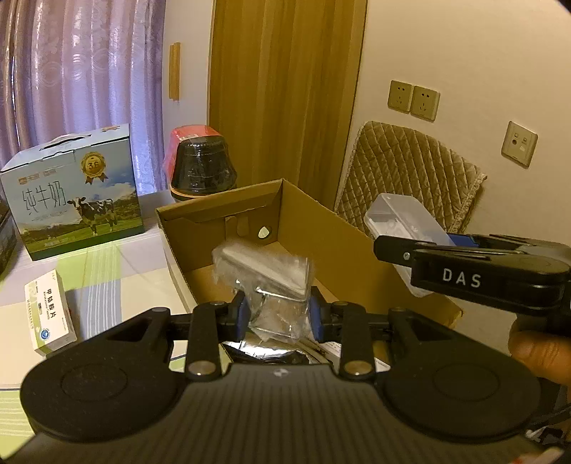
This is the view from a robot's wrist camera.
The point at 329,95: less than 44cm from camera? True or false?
False
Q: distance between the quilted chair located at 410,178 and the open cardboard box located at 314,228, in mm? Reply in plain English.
The distance of the quilted chair located at 410,178 from the open cardboard box located at 314,228 is about 420mm.
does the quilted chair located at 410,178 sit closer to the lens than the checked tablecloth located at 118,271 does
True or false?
False
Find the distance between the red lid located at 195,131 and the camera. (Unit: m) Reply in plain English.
The red lid located at 195,131 appears at a camera distance of 0.475m.
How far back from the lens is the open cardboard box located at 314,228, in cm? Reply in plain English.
The camera is separated from the open cardboard box located at 314,228 by 40.2cm.
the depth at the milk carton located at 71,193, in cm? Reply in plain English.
From the viewpoint of this photo, the milk carton located at 71,193 is 36.0cm away.
